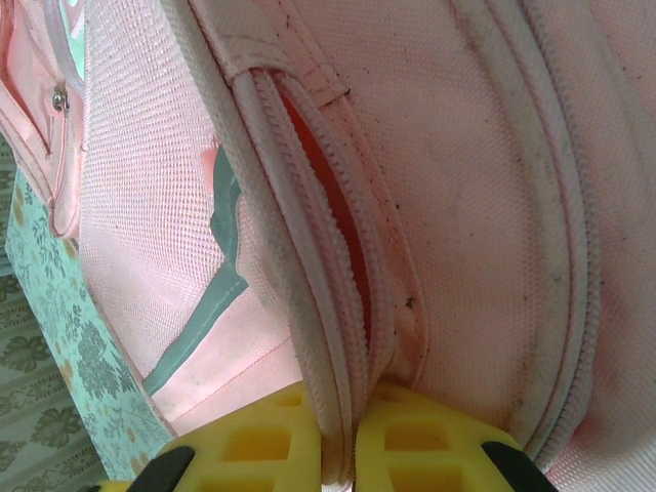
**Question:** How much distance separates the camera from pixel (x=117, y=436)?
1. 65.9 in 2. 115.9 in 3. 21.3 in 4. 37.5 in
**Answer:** 3. 21.3 in

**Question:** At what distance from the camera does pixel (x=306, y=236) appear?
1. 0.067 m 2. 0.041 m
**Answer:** 1. 0.067 m

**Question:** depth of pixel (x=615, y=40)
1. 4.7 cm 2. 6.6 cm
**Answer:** 2. 6.6 cm

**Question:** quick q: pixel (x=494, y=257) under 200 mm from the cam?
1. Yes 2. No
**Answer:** 1. Yes

